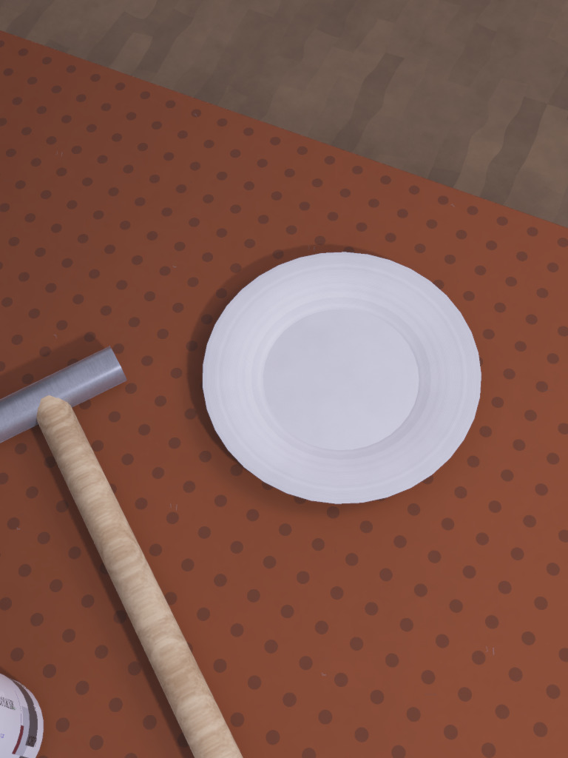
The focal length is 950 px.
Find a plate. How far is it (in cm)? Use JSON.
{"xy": [342, 377], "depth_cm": 67.3}
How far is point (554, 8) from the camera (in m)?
1.88
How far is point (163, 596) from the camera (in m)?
0.60
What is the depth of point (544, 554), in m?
0.62
